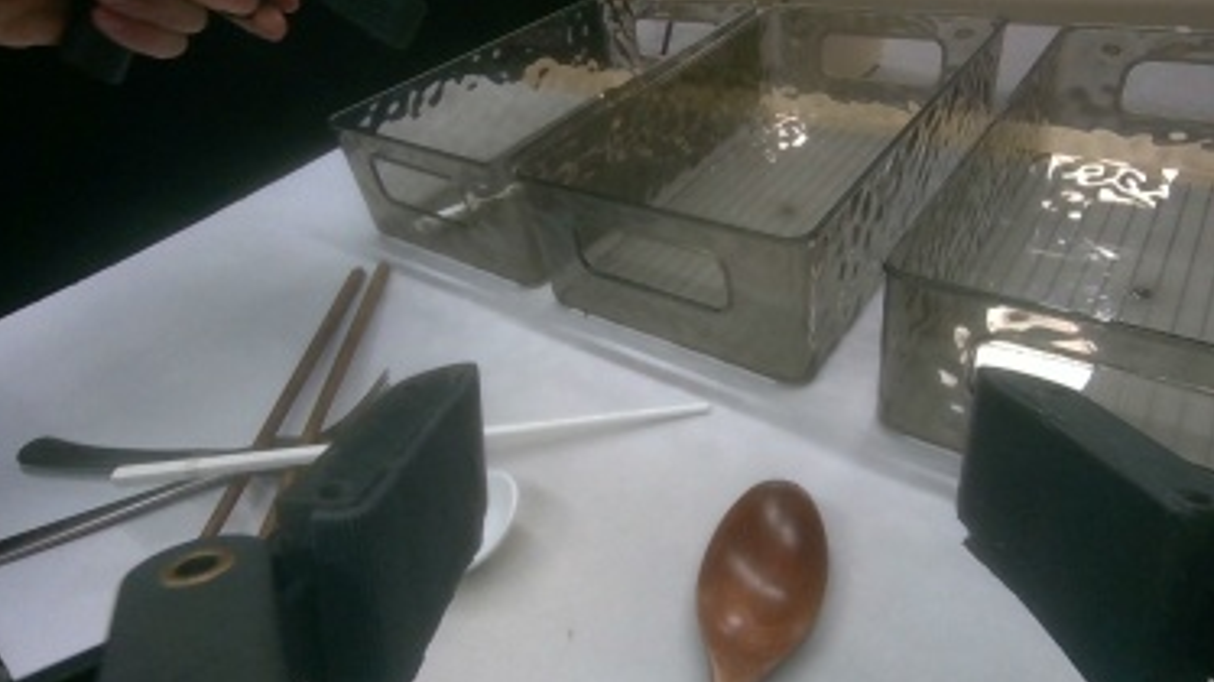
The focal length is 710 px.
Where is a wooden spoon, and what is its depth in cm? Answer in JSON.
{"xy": [757, 592], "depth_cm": 22.3}
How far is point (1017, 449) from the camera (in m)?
0.084
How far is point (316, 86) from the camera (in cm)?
68.6
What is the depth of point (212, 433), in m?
0.341
